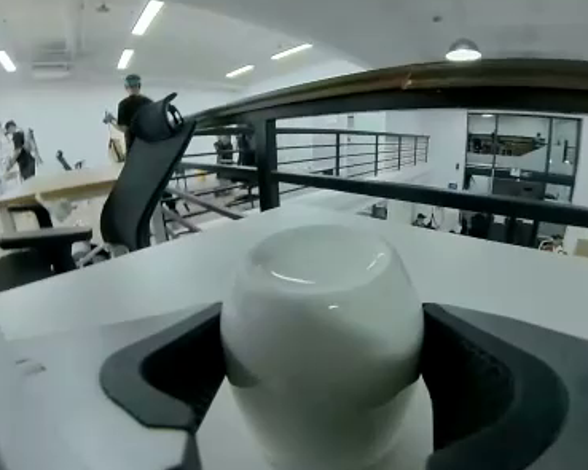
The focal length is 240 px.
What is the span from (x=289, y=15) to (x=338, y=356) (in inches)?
124.07

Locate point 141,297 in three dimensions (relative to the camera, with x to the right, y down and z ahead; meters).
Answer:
(-0.139, 0.059, 0.207)

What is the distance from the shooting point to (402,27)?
2.637 metres

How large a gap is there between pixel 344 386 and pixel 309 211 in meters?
0.342

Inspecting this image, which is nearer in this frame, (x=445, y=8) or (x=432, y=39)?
(x=445, y=8)

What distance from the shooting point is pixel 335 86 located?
1.465ft

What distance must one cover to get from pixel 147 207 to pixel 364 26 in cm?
362.8

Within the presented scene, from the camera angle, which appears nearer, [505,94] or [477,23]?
[505,94]

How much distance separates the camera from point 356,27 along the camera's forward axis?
8.184 ft

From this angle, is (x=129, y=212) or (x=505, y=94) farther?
(x=129, y=212)

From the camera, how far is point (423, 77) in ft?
1.044

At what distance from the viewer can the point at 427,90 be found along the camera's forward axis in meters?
0.324

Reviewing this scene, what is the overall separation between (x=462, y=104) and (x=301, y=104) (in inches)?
14.58

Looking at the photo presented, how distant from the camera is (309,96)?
1.647 feet

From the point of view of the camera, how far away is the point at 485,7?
1.896m

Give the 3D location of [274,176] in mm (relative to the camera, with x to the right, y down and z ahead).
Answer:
(-60, -176, 714)

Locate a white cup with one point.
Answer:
(319, 344)

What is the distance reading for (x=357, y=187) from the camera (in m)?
0.521
